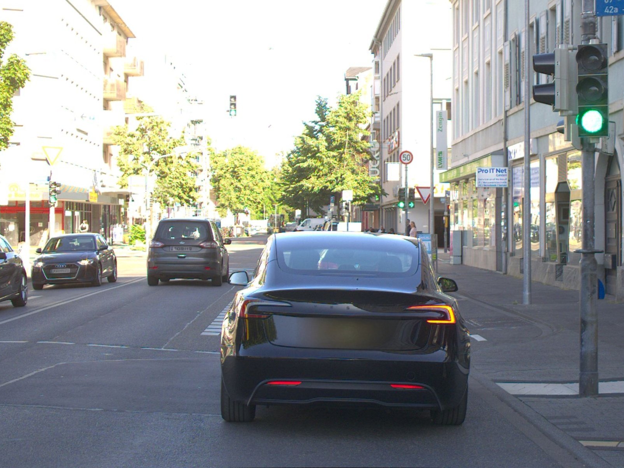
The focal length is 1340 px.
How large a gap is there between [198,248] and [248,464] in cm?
2400

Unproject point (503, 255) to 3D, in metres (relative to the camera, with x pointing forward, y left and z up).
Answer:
(44.52, -6.38, -0.70)

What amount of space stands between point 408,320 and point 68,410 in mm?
3472

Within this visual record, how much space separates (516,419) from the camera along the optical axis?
35.9ft

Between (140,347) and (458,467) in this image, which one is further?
(140,347)

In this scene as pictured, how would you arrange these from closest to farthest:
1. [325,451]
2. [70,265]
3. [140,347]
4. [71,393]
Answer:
[325,451]
[71,393]
[140,347]
[70,265]

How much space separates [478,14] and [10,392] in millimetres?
41732

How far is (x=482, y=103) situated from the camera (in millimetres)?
49551

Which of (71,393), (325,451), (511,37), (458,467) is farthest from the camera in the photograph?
(511,37)

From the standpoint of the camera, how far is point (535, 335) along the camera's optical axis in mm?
19177

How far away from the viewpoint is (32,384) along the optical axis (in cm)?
1293

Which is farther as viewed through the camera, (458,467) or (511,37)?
(511,37)

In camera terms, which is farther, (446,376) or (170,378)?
(170,378)

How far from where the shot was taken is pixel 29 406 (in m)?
11.2

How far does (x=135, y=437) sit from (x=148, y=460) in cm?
97

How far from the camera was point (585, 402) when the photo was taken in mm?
11824

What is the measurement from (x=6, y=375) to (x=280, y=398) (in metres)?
5.51

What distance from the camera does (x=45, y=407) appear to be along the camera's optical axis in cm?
1118

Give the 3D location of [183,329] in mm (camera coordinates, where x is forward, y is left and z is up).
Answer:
(19798, 1907, -1405)

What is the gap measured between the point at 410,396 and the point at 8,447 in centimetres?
282

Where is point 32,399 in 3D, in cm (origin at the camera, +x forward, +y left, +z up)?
(1177, 245, -144)

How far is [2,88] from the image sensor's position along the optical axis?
126ft

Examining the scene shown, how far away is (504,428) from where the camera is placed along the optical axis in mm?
10471
